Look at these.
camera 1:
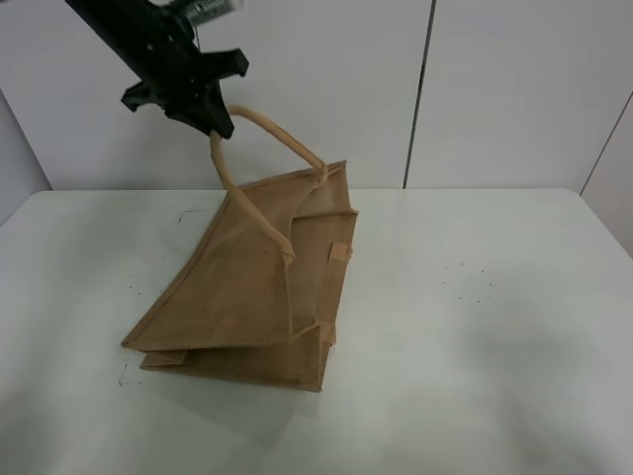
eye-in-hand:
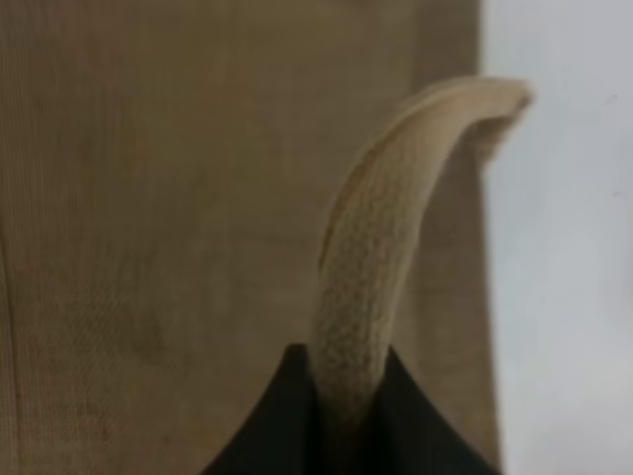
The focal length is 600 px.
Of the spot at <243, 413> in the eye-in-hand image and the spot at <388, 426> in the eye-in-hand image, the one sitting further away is the spot at <243, 413> in the eye-in-hand image.
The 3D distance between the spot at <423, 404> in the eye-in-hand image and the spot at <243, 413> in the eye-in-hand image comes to 6.1 in.
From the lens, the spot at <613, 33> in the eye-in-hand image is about 12.8 in away.
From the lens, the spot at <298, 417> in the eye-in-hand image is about 3.6 in away.
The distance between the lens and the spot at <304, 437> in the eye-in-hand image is 3.5 in.
